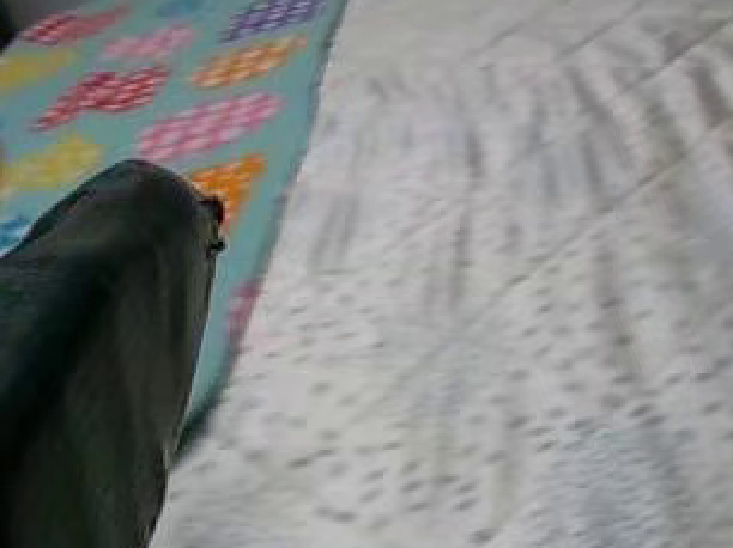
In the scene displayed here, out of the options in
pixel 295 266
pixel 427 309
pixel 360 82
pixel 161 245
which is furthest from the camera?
pixel 360 82

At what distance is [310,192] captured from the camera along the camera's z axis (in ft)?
2.067

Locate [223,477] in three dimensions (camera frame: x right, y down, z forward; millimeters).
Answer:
(-55, 80, 405)

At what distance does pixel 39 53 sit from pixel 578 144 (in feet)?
2.838

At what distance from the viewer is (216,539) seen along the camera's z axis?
0.373 m

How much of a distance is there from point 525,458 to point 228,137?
482 mm

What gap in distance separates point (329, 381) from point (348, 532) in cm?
9.6

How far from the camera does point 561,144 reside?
1.891ft

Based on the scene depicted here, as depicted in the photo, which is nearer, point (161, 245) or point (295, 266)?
point (161, 245)

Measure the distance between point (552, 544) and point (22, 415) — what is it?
0.904 ft

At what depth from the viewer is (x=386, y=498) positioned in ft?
1.185

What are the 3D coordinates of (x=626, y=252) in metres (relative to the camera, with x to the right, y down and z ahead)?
(0.122, -0.010, 0.450)

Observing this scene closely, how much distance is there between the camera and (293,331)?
1.595 ft

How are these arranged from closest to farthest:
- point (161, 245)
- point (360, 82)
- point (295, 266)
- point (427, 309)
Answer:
point (161, 245)
point (427, 309)
point (295, 266)
point (360, 82)

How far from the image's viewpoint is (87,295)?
7.4cm

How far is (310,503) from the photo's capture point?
373 millimetres

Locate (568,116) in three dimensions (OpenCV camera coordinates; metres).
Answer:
(0.130, -0.101, 0.610)

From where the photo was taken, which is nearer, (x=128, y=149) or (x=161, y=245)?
(x=161, y=245)

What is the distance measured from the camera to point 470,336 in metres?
0.432

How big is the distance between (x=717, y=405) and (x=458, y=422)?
0.098 meters

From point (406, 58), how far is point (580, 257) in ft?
1.356

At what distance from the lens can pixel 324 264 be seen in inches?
21.15

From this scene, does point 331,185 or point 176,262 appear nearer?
point 176,262
